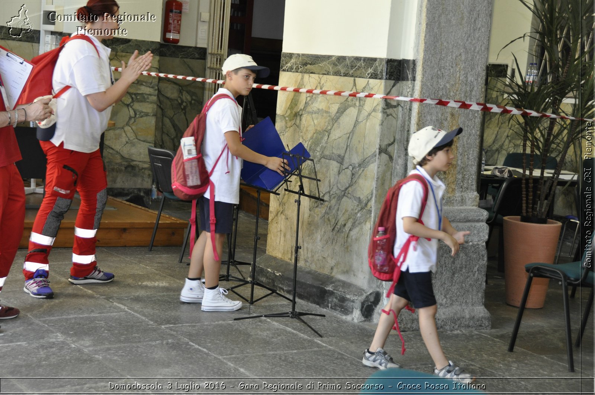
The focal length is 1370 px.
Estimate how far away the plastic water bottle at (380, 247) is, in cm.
700.0
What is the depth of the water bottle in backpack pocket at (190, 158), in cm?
825.0
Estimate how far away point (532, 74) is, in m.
10.773
